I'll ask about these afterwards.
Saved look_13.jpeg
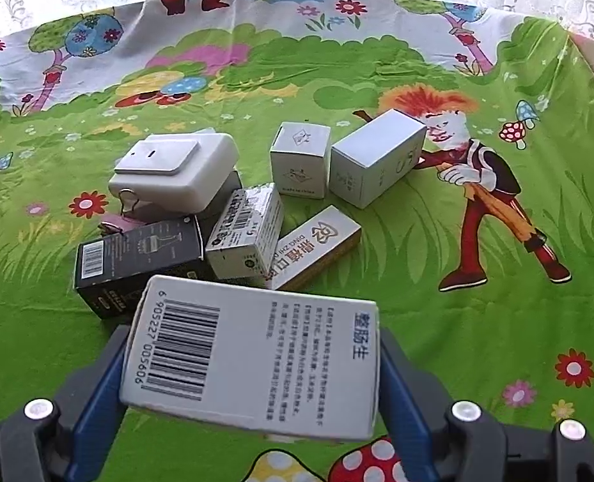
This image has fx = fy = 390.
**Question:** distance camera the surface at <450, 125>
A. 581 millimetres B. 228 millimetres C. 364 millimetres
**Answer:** C

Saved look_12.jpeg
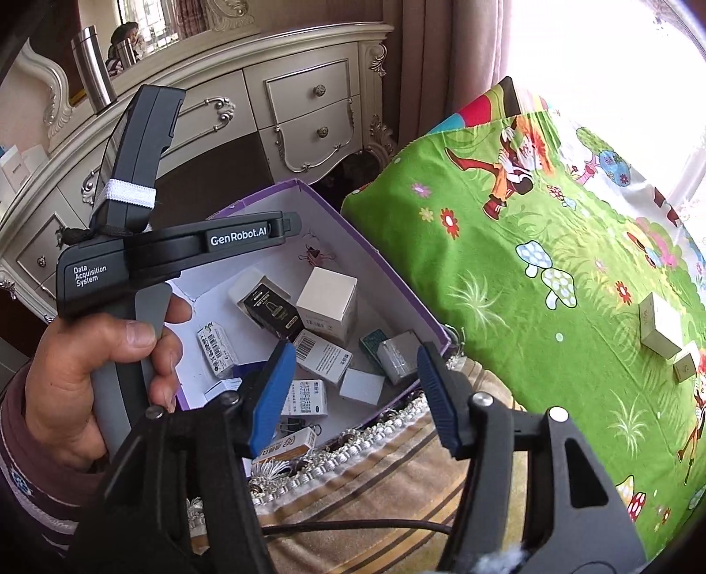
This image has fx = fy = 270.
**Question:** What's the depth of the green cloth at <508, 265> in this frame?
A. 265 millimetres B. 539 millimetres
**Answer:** A

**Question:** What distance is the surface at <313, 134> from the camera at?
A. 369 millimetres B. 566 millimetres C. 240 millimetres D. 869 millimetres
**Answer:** B

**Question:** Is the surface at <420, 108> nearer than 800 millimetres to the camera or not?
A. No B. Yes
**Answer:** B

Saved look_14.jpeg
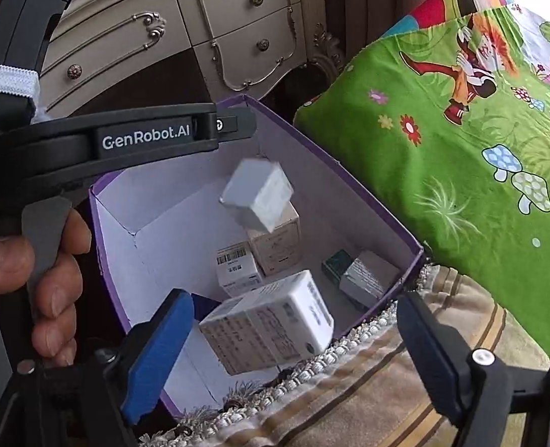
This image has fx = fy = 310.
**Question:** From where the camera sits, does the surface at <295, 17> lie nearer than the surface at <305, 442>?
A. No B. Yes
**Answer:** A

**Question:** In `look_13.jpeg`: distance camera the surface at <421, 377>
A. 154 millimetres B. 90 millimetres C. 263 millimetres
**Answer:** B

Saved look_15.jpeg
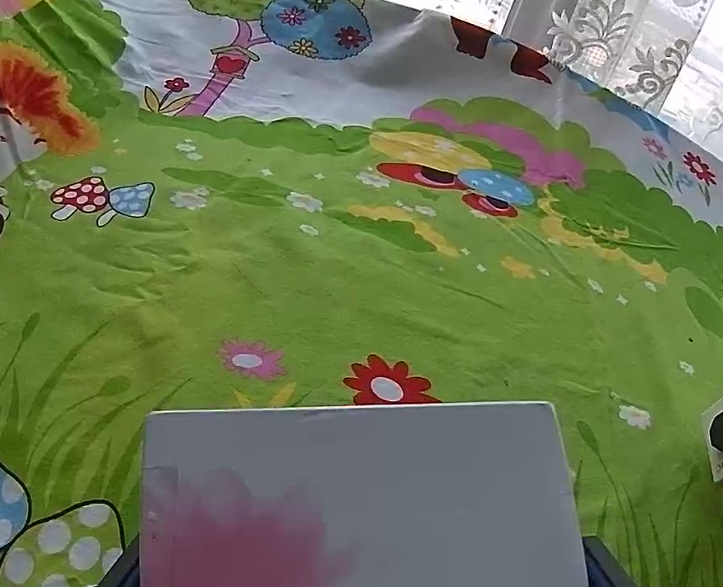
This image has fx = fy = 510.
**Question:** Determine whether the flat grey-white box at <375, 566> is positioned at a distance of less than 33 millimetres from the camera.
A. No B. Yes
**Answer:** A

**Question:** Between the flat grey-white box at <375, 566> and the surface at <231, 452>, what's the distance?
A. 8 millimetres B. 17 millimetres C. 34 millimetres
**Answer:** C

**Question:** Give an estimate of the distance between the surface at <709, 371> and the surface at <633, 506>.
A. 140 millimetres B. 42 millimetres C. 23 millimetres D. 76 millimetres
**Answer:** A

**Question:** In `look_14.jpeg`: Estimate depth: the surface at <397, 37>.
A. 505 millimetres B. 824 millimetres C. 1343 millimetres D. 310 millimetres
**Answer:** D

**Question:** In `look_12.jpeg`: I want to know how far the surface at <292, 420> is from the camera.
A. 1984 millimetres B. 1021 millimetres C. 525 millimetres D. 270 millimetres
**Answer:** D

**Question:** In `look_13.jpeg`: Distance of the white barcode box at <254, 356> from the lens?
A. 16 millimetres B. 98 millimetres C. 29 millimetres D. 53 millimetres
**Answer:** B

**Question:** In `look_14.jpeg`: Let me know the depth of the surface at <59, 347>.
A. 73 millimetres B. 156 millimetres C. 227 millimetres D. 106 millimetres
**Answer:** D

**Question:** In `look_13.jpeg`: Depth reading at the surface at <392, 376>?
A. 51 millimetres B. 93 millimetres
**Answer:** B

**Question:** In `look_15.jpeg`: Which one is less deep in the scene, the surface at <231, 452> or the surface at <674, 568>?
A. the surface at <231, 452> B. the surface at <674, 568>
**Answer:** A

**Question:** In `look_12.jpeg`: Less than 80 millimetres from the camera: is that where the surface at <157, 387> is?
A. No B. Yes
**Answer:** A

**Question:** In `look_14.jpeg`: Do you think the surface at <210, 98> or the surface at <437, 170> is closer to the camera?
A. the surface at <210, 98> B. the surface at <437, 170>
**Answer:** B

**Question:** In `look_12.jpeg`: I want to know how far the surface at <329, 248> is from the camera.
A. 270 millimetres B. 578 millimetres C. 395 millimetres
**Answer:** C

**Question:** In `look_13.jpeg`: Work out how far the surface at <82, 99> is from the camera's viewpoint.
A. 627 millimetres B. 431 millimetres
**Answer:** B

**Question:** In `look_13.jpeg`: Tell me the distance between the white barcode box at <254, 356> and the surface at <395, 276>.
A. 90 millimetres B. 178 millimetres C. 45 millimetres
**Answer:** B

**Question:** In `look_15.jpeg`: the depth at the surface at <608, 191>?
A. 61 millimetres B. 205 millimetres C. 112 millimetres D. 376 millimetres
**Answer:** D

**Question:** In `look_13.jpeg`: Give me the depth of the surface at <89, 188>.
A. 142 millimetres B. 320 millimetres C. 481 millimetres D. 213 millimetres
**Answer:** B

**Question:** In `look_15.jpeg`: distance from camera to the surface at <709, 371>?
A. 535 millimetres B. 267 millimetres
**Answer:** B

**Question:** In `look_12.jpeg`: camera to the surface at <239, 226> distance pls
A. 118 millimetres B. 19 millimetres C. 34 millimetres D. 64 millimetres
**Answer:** A

